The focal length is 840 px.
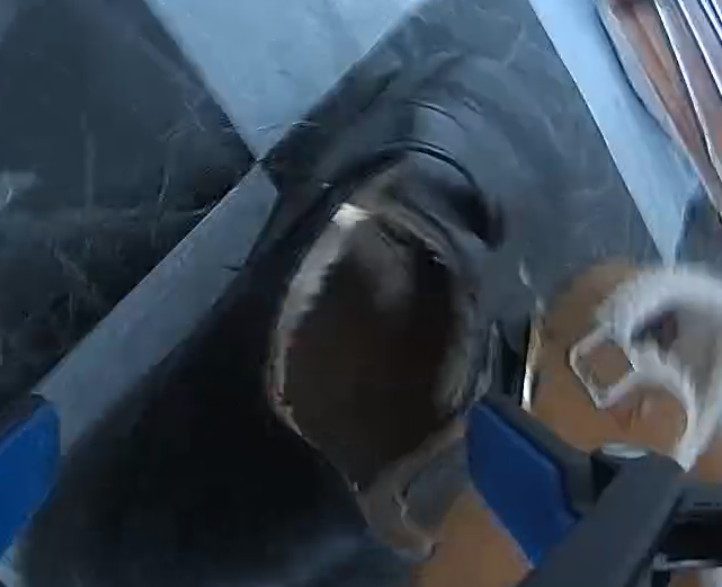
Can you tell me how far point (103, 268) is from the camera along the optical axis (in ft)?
0.747

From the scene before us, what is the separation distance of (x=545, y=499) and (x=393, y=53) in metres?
0.272

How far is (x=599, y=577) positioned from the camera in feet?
0.248

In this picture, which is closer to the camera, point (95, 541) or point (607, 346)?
point (95, 541)

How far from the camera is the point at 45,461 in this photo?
12.6 cm

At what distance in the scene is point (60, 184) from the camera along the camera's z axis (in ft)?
0.722

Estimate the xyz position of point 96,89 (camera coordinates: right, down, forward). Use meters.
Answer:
(-0.077, -0.060, 0.235)

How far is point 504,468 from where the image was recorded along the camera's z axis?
0.426 feet

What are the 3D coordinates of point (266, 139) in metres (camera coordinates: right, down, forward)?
(-0.032, -0.053, 0.285)

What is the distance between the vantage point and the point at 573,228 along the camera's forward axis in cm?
45.6

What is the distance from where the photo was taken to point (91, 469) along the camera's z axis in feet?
0.701

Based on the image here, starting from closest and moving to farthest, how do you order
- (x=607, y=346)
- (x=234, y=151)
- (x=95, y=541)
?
(x=95, y=541), (x=234, y=151), (x=607, y=346)

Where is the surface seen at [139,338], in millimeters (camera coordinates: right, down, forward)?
(-62, 13, 233)

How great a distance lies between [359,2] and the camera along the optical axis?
1.125ft

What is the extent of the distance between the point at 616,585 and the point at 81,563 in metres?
0.170

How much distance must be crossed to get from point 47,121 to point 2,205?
0.030 meters

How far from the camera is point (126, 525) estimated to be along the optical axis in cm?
21.9

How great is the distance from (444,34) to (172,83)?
6.90 inches

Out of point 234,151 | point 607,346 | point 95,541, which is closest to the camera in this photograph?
point 95,541

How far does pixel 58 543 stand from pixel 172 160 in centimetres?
12.0

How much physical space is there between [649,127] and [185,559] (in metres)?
0.491

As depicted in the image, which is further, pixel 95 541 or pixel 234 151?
pixel 234 151
